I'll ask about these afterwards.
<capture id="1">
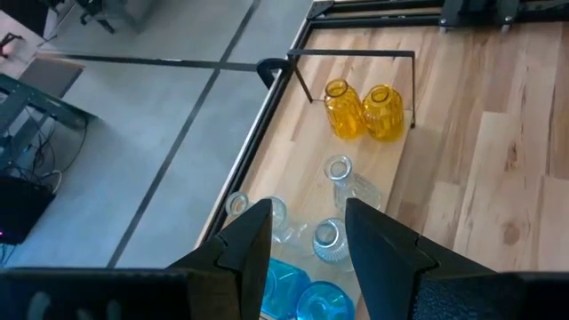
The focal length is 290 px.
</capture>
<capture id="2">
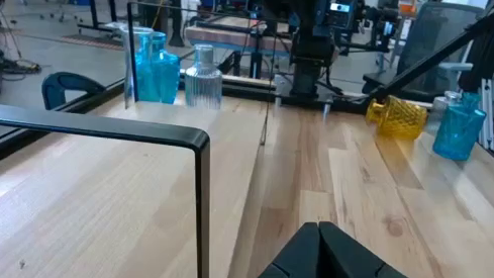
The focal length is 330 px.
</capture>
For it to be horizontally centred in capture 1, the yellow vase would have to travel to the left.
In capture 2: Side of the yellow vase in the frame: right.
